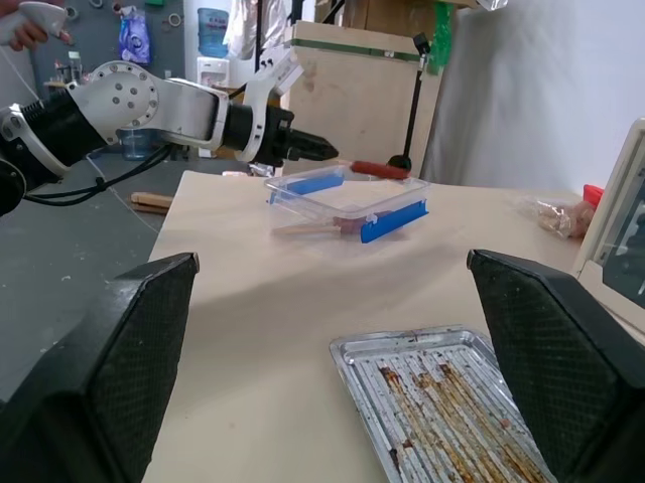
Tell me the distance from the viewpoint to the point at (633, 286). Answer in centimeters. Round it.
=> 35
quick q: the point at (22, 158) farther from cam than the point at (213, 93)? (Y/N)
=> N
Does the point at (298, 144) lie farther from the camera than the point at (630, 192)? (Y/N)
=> Y
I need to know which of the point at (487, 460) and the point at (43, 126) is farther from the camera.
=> point at (43, 126)
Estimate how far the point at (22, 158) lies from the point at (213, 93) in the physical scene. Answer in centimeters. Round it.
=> 17
